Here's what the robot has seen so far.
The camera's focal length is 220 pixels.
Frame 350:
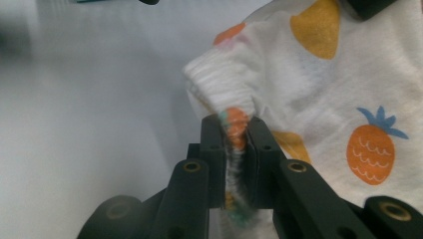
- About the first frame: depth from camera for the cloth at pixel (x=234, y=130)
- Roughly 9.1 cm from the viewpoint.
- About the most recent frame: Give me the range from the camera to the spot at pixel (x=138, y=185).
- I'd say 14.0 cm.
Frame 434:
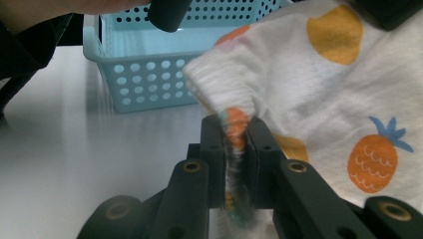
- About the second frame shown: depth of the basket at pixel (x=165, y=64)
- Somewhere near 21.8 cm.
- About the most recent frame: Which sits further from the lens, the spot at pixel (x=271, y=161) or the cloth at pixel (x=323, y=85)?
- The cloth at pixel (x=323, y=85) is the farther one.
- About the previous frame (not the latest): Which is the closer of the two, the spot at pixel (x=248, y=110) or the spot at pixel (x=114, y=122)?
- The closer one is the spot at pixel (x=248, y=110).
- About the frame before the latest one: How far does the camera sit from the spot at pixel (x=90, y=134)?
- I'd estimate 15.6 cm.
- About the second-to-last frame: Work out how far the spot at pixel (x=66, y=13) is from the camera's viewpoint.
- 22.4 cm.
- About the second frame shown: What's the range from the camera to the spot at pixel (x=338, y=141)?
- Approximately 11.5 cm.
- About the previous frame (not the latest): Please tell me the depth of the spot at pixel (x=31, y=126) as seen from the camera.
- It's about 15.4 cm away.
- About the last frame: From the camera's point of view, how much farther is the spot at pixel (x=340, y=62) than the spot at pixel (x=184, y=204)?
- Depth difference is 6.2 cm.
